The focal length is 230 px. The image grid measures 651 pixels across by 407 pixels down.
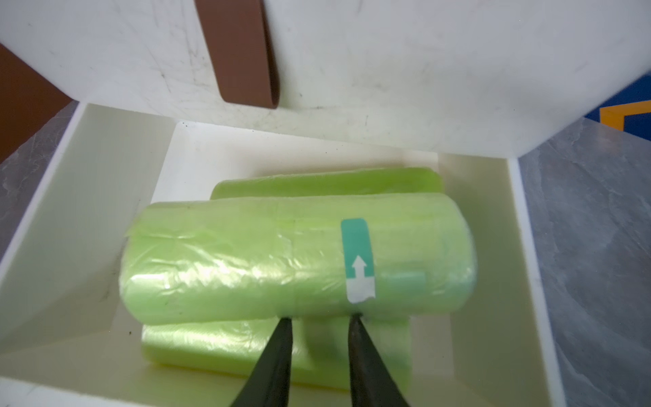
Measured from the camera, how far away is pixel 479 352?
0.409ft

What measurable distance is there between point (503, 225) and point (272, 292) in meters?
0.114

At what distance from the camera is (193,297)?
0.287ft

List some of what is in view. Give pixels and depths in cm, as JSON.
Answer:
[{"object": "top roll", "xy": [281, 261], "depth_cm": 8.6}]

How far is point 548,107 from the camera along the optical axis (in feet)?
0.270

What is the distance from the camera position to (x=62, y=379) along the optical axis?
96 mm

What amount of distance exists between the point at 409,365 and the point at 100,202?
195mm

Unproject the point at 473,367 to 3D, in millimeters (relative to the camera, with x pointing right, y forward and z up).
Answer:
(88, 129, -89)

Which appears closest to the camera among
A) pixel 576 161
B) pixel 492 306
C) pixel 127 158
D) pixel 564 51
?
pixel 564 51

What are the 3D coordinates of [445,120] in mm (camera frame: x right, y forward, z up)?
(52, 94, 30)

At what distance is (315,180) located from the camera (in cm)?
13.3

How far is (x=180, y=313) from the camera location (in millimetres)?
91

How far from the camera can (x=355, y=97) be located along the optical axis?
0.091 meters

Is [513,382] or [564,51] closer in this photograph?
[564,51]

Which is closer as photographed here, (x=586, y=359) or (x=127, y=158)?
(x=127, y=158)

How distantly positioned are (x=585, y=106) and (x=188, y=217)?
0.511ft

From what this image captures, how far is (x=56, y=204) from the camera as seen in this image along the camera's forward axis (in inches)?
4.84

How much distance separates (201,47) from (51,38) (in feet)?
0.222
